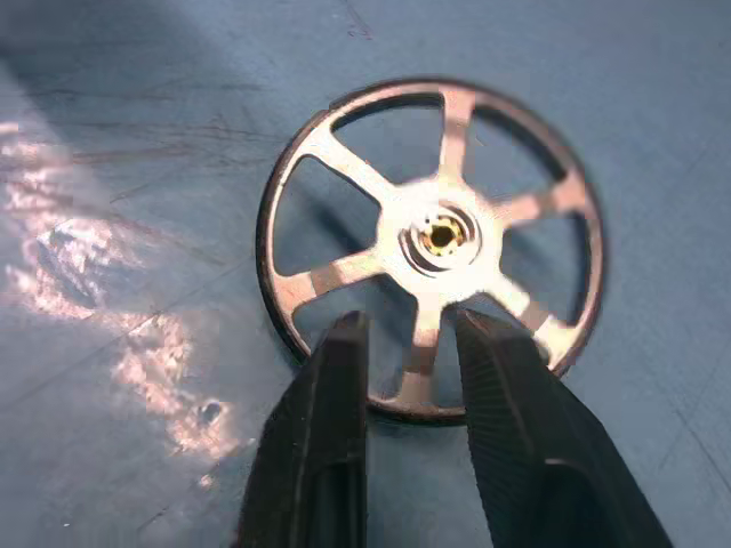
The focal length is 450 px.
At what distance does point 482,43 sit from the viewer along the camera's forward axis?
0.642 feet

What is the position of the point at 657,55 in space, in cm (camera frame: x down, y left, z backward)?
(-11.4, -15.5, -23.1)

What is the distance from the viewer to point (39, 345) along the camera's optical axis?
10.3 cm

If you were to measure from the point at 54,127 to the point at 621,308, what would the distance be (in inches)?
7.31

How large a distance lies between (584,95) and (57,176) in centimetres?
20.6

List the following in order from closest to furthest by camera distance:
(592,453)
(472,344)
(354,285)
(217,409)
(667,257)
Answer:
(592,453), (472,344), (217,409), (354,285), (667,257)

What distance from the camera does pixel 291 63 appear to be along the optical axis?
0.528ft

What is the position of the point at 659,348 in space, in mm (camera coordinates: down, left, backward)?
(25, -101, -149)

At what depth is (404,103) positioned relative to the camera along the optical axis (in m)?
0.116

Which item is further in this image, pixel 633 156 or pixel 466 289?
pixel 633 156

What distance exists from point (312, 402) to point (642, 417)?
0.120 meters

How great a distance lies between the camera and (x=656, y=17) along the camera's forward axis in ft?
0.811

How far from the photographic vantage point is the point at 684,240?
175mm

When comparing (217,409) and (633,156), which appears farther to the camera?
(633,156)

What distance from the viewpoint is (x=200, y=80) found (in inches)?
5.80

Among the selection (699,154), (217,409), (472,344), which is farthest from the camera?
(699,154)

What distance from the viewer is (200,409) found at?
0.345ft

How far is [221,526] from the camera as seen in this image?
3.78 inches

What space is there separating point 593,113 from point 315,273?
157 mm

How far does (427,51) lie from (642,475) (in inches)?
6.61

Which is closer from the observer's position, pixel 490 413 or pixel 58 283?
pixel 490 413

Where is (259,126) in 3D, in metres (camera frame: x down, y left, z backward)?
(-0.048, 0.032, -0.145)

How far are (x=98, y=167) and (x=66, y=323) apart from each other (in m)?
0.046
